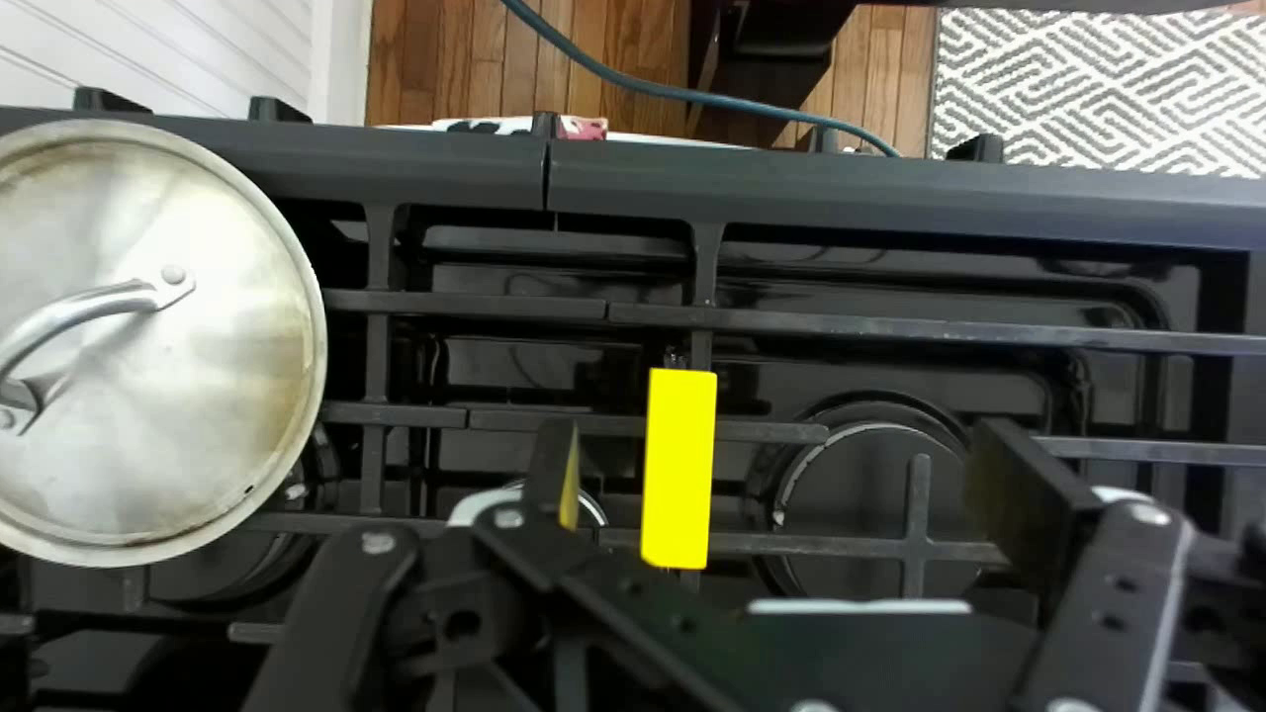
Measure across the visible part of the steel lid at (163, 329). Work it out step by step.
Physical span ≈ 18.4 cm
Endpoints: (163, 132), (163, 560)
Apparent span = 560 − 132 = 428 px
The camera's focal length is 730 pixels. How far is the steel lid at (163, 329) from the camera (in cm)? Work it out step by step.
Depth = focal length × physical span ÷ apparent span = 730 × 18.4 ÷ 428 = 31.4 cm
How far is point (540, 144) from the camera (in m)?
0.324
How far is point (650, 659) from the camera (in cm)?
8.0
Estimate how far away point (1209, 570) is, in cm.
11.1
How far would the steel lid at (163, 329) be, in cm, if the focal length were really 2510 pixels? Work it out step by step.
Depth = focal length × physical span ÷ apparent span = 2510 × 18.4 ÷ 428 = 107.9 cm
